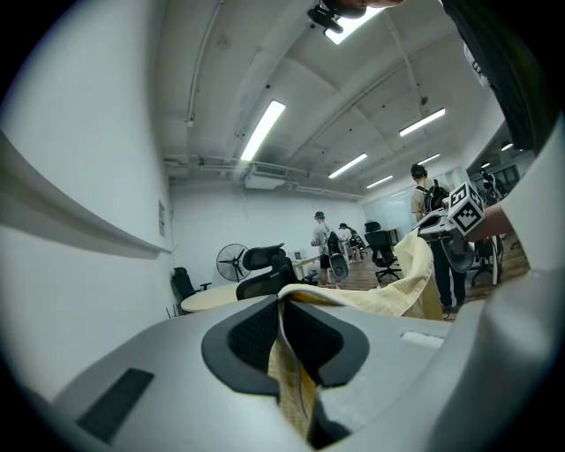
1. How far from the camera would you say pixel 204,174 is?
2950 mm
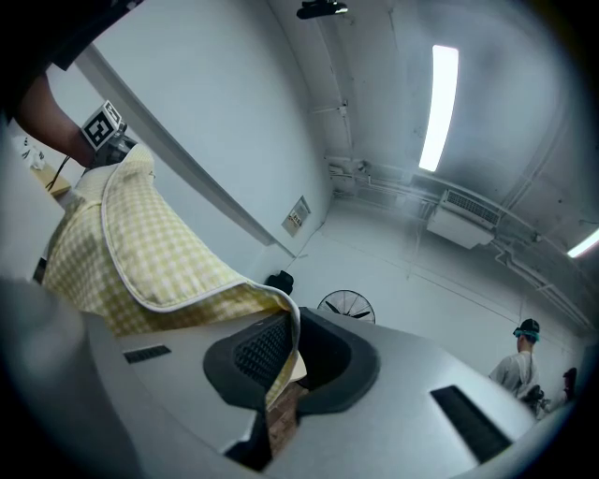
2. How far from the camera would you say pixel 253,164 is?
1312 mm
